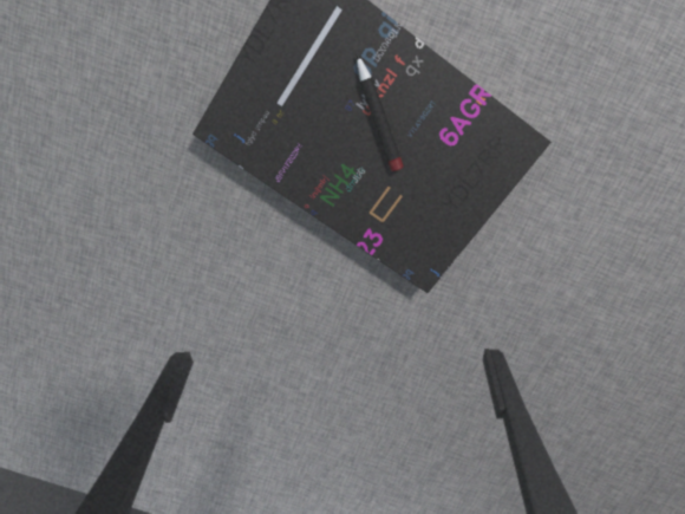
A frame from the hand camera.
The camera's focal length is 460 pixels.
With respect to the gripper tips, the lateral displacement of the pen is 0.015 m right.
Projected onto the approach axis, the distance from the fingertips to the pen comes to 0.230 m.
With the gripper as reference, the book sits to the left.
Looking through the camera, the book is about 0.347 m away.
